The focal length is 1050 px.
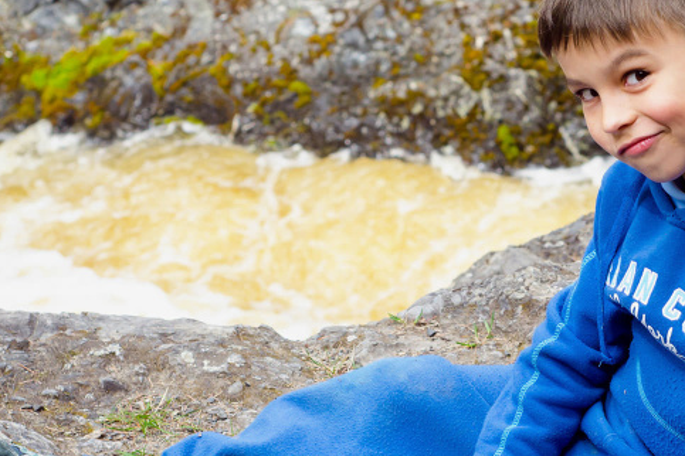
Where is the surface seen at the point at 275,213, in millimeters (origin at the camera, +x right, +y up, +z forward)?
(-384, 85, 6188)

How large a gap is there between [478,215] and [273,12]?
6.85ft

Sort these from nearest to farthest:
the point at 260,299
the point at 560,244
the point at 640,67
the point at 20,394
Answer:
1. the point at 640,67
2. the point at 20,394
3. the point at 560,244
4. the point at 260,299

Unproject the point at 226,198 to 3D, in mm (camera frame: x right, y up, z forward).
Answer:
(-682, 170, 6313)

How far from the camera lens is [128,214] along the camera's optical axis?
625cm

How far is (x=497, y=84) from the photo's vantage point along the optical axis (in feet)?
21.7

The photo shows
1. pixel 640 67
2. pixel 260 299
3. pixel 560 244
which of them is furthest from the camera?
pixel 260 299

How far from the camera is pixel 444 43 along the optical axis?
674cm

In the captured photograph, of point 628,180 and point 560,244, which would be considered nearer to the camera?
point 628,180

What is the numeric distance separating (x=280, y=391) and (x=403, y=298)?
1.85 m

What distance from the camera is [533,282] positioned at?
4092 mm

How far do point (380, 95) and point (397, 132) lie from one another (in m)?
0.27

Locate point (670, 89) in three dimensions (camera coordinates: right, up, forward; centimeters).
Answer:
(64, 27, 201)

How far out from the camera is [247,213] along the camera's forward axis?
6195 millimetres

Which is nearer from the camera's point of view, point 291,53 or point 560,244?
point 560,244

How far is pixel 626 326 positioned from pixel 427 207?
3780 mm

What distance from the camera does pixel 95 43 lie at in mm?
7299

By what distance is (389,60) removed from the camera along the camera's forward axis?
22.1 ft

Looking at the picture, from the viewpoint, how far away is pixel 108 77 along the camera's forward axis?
23.4 ft

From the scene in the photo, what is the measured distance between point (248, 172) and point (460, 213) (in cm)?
136

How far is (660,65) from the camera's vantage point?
2.03 m

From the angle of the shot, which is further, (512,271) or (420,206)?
(420,206)

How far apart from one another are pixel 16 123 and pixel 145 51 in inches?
38.1
